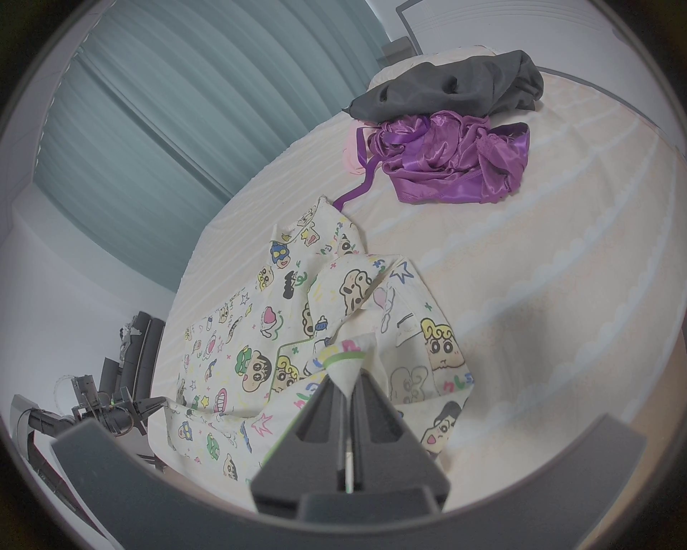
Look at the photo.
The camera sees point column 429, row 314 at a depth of 14.7 cm.
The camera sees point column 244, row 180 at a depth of 128.0 cm.
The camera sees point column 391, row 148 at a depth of 27.6 cm.
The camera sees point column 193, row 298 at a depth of 56.5 cm.
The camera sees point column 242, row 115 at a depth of 93.5 cm.
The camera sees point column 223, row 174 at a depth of 119.0 cm.
